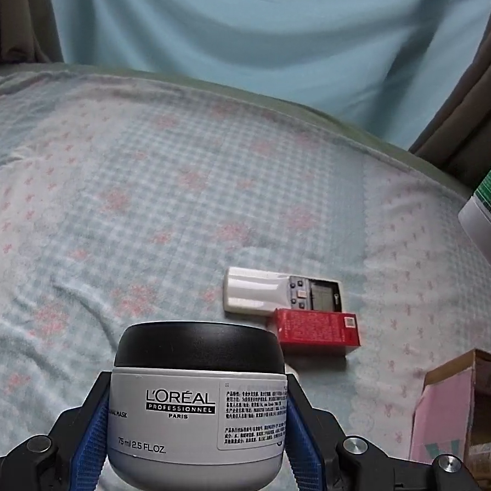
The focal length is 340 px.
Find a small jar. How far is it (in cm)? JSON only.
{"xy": [196, 425], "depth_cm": 7.6}
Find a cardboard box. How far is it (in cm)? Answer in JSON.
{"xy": [458, 390], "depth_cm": 28.9}
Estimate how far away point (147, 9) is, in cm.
68.1
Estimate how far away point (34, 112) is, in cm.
54.4
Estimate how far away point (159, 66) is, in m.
0.840
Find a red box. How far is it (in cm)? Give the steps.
Location: (303, 331)
Edges: (315, 354), (317, 311)
Span in pixels = √((317 − 315)² + (354 − 311)²) = 43 px
Real span ≈ 4.8 cm
Depth = focal length × real span / span in pixels = 340 × 4.8 / 43 = 38.0 cm
